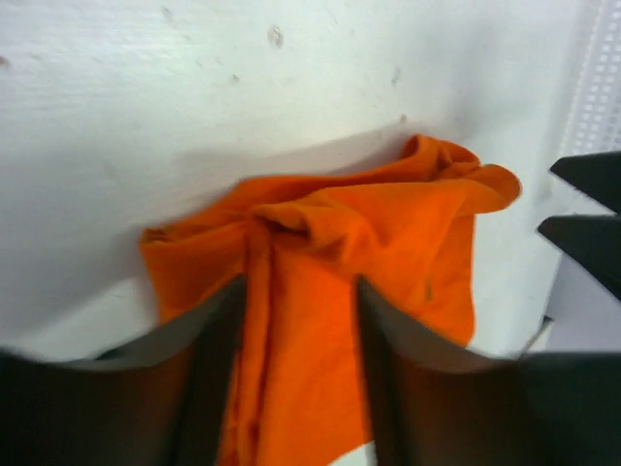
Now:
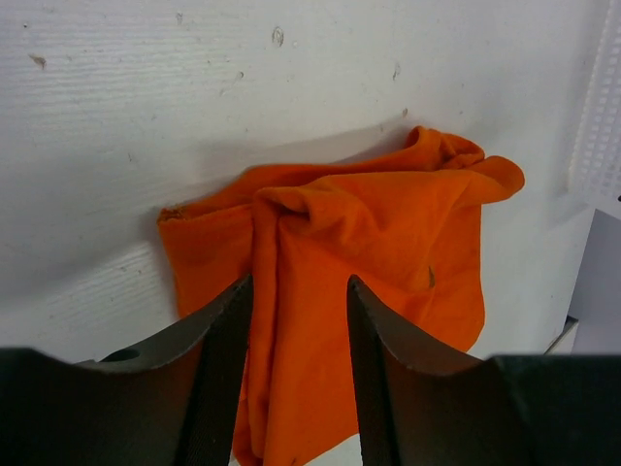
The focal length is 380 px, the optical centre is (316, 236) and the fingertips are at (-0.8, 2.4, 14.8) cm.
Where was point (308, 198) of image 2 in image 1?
[307, 215]
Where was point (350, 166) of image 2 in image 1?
[348, 177]
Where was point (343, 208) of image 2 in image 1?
[344, 224]
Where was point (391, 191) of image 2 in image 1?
[392, 205]
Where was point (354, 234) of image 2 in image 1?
[355, 251]
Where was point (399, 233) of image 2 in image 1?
[400, 248]
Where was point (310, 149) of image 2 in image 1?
[306, 159]
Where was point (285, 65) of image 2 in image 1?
[282, 68]
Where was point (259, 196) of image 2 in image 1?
[254, 214]
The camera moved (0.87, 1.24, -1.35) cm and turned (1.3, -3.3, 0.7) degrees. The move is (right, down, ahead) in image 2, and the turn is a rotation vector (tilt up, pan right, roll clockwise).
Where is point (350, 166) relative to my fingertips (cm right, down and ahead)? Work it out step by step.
Same point in image 1: (348, 177)
Lens distortion: small
With the camera's turn undone = (348, 177) rotated by (-1.3, 3.3, -0.7) degrees = (369, 185)
Parallax in x = 369 - 350 = 19 px
Pixels from centre = 369 - 316 = 53 px
Depth = (focal length · move right - pixels from centre · move ahead) / parallax = (380 · 0.87 - 53 · (-1.35)) / 19 = (330.6 - (-71.55)) / 19 = 402.15 / 19 = 21.2 cm
Right of the camera = (x - centre x) · depth / focal length = (350 - 316) · 21.2 / 380 = 1.9 cm
Down from the camera = (y - centre y) · depth / focal length = (166 - 236) · 21.2 / 380 = -3.9 cm
Offset = (right, down, depth) - fingertips = (1.9, -3.9, 21.2) - (-0.8, 2.4, 14.8) = (2.7, -6.3, 6.4) cm
Between the fingers? no
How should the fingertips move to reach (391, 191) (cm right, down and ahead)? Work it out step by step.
Same point in image 1: (392, 205)
Lens distortion: small
With the camera's turn undone = (392, 205) rotated by (-1.3, 3.3, -0.7) degrees = (415, 212)
Parallax in x = 415 - 391 = 24 px
Pixels from centre = 415 - 316 = 99 px
Depth = (focal length · move right - pixels from centre · move ahead) / parallax = (380 · 0.87 - 99 · (-1.35)) / 24 = (330.6 - (-133.65)) / 24 = 464.25 / 24 = 19.3 cm
Right of the camera = (x - centre x) · depth / focal length = (391 - 316) · 19.3 / 380 = 3.8 cm
Down from the camera = (y - centre y) · depth / focal length = (191 - 236) · 19.3 / 380 = -2.3 cm
Offset = (right, down, depth) - fingertips = (3.8, -2.3, 19.3) - (-0.8, 2.4, 14.8) = (4.6, -4.7, 4.5) cm
Between the fingers? no
